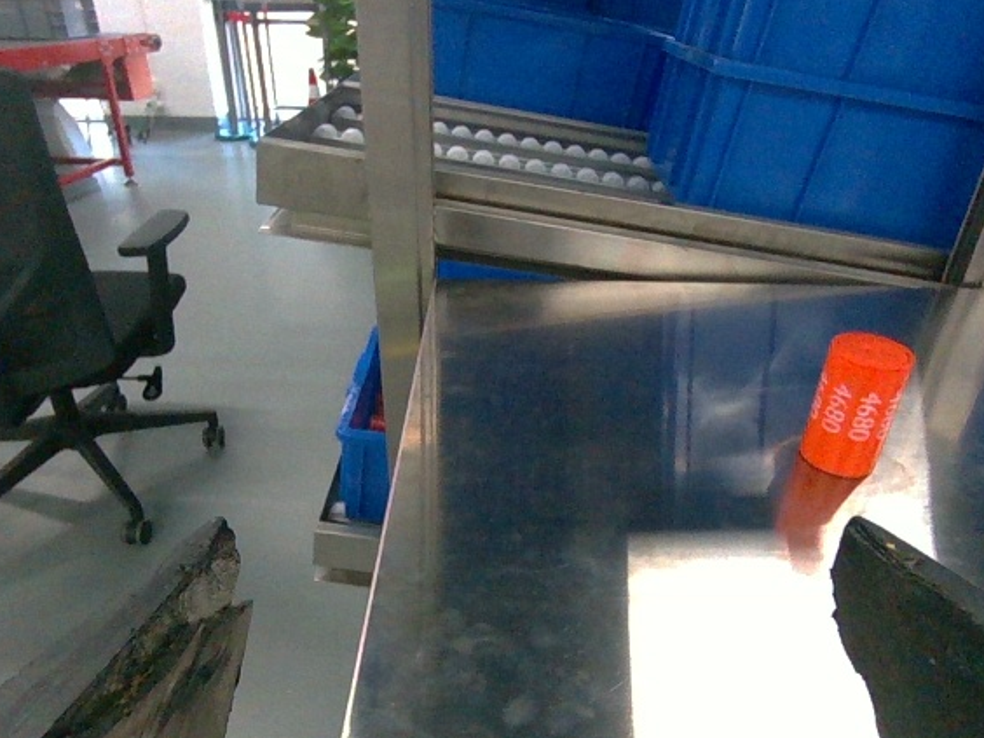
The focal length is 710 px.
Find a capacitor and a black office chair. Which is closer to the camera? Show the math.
Capacitor: at (857, 402), depth ≈ 43.1 cm
Black office chair: at (28, 304), depth ≈ 130.5 cm
Comparison: 43.1 < 130.5
Closer to the camera: capacitor
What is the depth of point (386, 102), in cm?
65.9
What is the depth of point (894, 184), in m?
0.780
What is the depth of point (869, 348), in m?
0.435
